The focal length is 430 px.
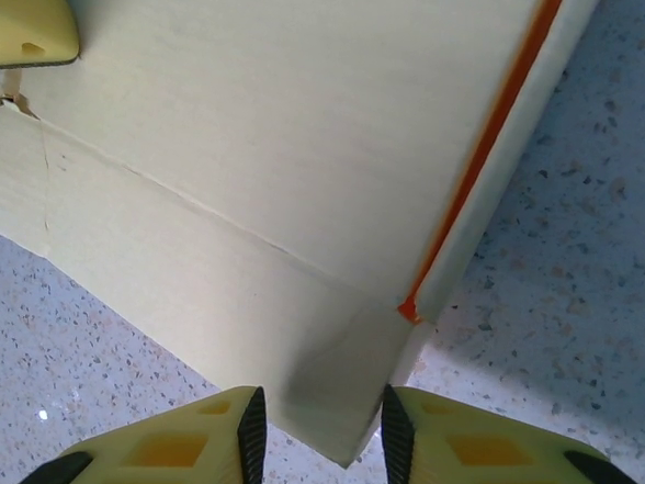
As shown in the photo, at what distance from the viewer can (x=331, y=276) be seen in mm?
93

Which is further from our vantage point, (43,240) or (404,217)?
(43,240)

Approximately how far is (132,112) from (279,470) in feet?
0.410

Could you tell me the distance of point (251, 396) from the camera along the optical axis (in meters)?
0.082

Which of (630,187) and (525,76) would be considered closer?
(525,76)

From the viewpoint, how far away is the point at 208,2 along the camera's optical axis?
104mm

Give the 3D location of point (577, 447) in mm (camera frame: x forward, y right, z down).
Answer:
(63, 38, 30)

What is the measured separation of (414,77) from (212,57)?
0.050 metres

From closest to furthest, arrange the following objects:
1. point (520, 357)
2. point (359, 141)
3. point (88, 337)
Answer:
point (359, 141) < point (520, 357) < point (88, 337)

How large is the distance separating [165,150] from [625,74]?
0.112 m

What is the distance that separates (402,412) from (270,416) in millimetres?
38

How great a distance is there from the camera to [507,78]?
0.079 metres

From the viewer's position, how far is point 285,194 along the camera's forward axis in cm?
9.7

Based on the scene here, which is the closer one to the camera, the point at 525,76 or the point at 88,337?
the point at 525,76

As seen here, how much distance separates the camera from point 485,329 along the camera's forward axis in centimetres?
11.6

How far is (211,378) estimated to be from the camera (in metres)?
0.107

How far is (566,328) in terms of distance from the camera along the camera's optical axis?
0.108m

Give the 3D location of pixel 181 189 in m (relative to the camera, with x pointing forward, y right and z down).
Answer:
(0.109, -0.036, -0.013)

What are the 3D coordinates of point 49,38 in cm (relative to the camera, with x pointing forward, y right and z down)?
(11.1, -7.1, -5.3)

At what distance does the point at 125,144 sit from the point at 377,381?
89 millimetres

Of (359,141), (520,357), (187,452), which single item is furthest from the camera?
(520,357)

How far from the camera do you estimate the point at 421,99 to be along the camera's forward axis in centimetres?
8.5

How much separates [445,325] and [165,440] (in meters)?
0.080
